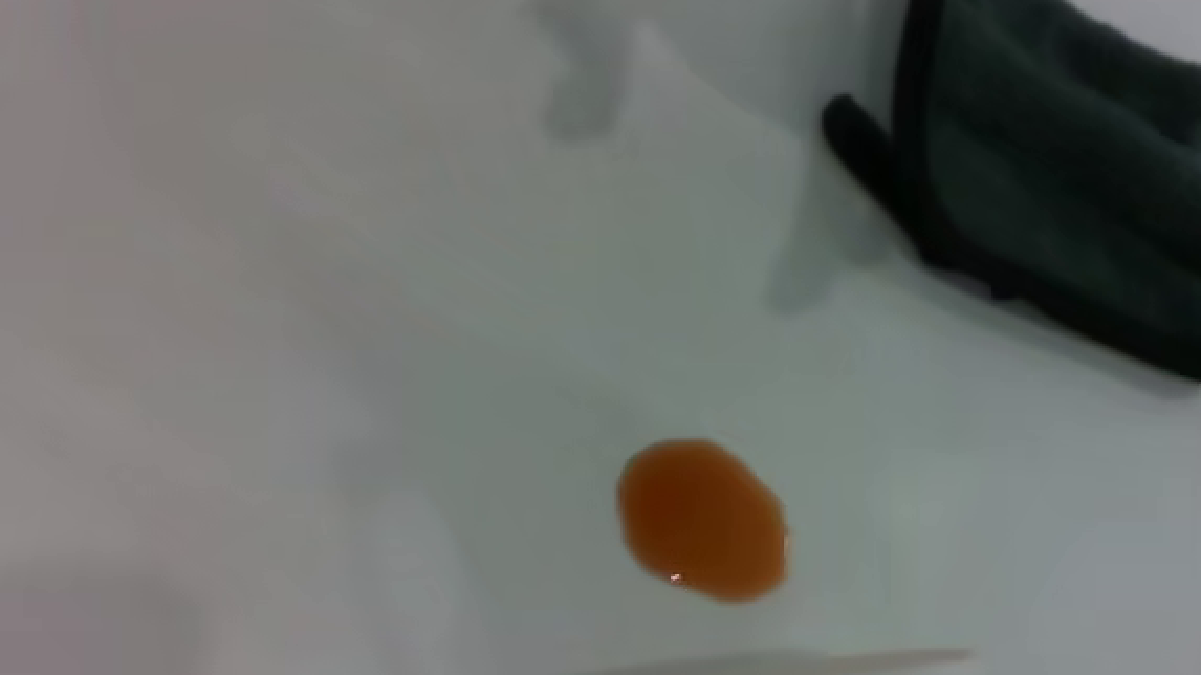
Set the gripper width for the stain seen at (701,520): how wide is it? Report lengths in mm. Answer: Around 41 mm, I'd say.
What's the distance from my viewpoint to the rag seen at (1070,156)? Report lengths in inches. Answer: Roughly 12.8 in from the viewpoint.
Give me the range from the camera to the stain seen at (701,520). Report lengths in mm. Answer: Approximately 281 mm.
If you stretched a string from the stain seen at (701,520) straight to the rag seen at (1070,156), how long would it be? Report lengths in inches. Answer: Somewhere around 5.5 in.
